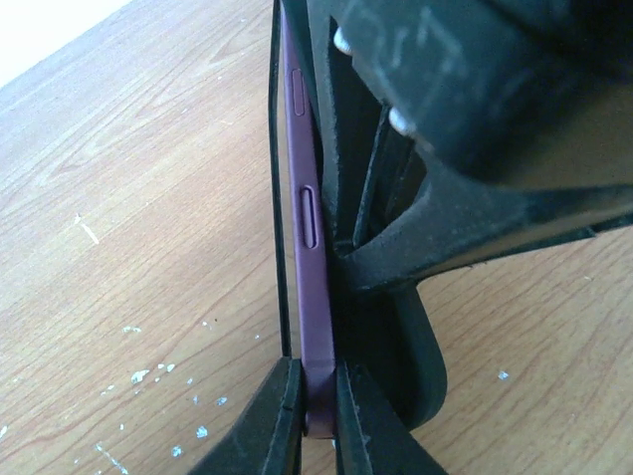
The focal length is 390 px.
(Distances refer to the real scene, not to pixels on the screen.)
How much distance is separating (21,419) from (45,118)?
0.254 m

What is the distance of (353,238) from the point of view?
0.098 metres

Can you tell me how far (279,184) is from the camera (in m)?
0.211

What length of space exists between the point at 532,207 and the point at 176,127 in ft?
0.875

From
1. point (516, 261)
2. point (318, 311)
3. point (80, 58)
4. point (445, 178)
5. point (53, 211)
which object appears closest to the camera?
point (445, 178)

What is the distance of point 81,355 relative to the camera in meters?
0.193

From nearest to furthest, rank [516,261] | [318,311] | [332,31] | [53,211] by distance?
[332,31] < [318,311] < [516,261] < [53,211]

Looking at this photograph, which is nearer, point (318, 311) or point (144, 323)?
point (318, 311)

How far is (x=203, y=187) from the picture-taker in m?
0.228

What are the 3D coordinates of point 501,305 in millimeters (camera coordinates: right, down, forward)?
(70, 26, 148)

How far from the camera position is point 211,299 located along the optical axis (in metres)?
0.187

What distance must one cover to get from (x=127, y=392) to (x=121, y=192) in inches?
5.10

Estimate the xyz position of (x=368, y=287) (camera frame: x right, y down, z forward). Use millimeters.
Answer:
(12, 11, 87)

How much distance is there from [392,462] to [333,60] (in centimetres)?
6.7

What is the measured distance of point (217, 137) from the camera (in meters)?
0.247

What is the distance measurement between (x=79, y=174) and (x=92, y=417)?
0.566 ft

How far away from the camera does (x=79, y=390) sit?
0.599ft

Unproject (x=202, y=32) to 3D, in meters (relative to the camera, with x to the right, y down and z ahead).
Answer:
(-0.095, -0.172, 0.324)

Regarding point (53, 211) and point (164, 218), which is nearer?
point (164, 218)

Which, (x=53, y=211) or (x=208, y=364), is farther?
(x=53, y=211)

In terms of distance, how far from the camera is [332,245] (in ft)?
0.327

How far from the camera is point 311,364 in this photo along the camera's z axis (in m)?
0.084

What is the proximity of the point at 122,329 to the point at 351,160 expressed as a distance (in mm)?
162
